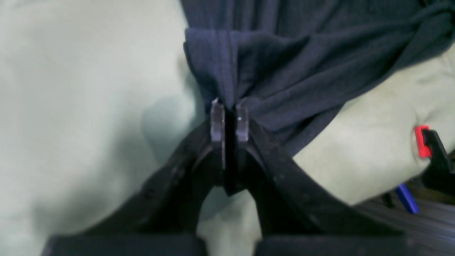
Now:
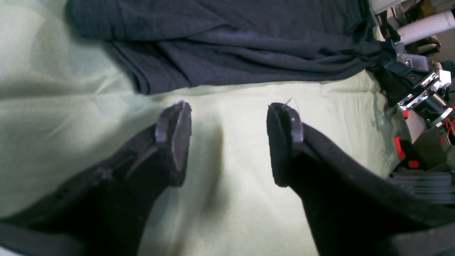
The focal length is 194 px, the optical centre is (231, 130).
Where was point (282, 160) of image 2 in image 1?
on the gripper
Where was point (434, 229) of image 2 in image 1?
on the gripper
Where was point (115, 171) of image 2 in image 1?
on the gripper
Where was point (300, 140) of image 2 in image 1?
on the gripper
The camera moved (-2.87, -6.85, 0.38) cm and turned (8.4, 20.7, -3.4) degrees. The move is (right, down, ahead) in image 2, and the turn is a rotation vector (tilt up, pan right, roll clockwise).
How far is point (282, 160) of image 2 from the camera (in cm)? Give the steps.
Match in image 1: it moves with the camera, so can't triangulate
Estimated depth ≈ 8.3 cm
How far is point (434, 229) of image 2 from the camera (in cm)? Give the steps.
Match in image 1: it moves with the camera, so can't triangulate
Estimated depth ≈ 4.2 cm
